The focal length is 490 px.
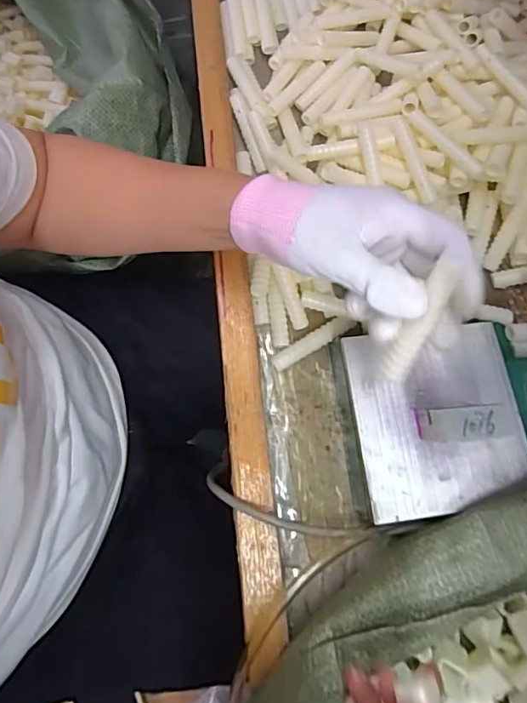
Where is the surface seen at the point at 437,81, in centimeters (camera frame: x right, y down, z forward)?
(17.1, -26.1, 41.7)

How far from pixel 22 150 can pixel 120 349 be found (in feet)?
0.769

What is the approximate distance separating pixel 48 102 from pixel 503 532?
655 millimetres

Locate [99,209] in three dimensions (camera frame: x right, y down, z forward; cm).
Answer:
(-11.5, -10.1, 32.5)

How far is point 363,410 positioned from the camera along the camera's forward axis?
14.89 inches

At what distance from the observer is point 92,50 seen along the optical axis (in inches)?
21.78

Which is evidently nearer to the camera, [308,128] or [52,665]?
[308,128]

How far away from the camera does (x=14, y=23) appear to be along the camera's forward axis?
2.103 feet

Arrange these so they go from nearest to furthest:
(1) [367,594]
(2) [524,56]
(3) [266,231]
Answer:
(3) [266,231] < (1) [367,594] < (2) [524,56]

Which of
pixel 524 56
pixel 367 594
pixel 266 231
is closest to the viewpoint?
pixel 266 231

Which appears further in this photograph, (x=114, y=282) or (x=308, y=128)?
(x=114, y=282)

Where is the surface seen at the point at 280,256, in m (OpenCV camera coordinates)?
(0.010, -0.058, 0.280)

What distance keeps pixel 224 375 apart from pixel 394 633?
187 mm

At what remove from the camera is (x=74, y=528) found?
40.8 cm

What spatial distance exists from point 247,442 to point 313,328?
0.102 meters

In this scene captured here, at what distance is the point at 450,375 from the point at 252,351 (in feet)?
0.496

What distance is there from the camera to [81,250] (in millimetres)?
368

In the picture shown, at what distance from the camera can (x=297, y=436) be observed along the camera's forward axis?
423 mm

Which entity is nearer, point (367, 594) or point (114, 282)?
point (367, 594)

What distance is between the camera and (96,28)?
53.0cm

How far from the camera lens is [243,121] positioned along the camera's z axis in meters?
0.420

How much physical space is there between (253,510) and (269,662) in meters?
0.085

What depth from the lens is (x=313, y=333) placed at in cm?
41.8
